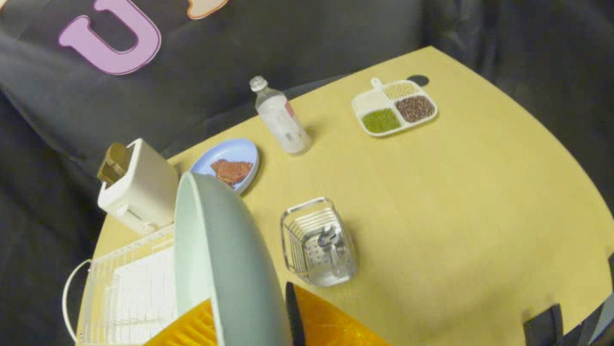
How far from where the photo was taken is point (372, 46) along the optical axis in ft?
2.294

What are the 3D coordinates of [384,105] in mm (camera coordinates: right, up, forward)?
(164, 160, 554)

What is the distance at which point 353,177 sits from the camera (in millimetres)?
484

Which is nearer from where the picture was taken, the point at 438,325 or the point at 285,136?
the point at 438,325

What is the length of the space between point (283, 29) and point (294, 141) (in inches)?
15.13

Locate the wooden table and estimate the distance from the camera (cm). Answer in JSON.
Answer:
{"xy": [467, 221], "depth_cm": 34.8}

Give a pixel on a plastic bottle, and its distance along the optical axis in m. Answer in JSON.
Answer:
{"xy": [280, 115], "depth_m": 0.499}

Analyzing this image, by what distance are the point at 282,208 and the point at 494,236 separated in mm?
357

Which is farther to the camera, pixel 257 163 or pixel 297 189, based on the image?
pixel 257 163

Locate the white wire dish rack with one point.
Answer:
(129, 293)

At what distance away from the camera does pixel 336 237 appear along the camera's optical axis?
39.2cm

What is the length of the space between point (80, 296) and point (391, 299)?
0.885 metres

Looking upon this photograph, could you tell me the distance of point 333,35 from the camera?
678 millimetres

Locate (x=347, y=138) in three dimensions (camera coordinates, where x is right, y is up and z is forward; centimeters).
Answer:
(8.2, 7.8, 55.2)

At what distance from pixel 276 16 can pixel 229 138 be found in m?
0.400

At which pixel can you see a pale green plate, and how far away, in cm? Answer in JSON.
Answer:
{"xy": [235, 290], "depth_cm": 8.0}

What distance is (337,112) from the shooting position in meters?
0.617

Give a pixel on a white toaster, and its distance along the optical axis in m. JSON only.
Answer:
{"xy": [139, 186], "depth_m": 0.489}

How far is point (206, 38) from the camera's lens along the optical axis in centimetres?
63.8

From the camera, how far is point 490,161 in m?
0.390

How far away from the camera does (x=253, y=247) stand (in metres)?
0.098

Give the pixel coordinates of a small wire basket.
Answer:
[317, 243]

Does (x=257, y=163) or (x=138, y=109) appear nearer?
(x=257, y=163)
